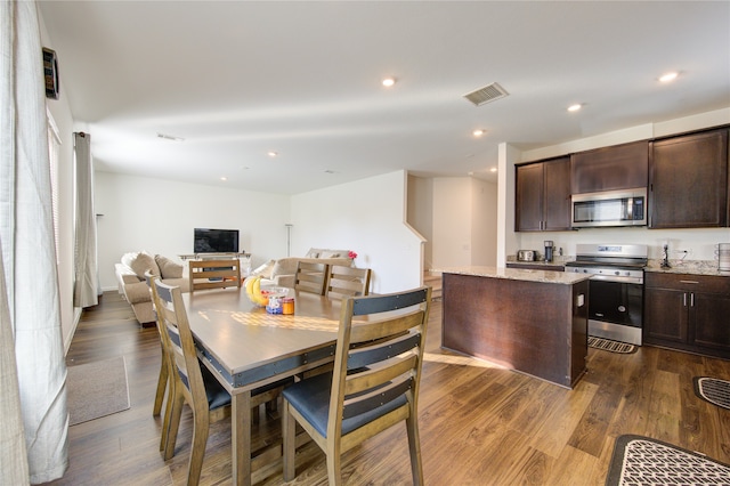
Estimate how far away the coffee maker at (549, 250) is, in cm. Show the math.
Endpoints: (548, 240), (549, 262)
Physical size ≈ 33.2 cm
Apparent size = √((549 - 548)² + (262 - 240)²) = 22 px
Focal length ≈ 290 px
Depth = focal length · physical size / apparent size = 290 · 33.2 / 22 = 437.6 cm
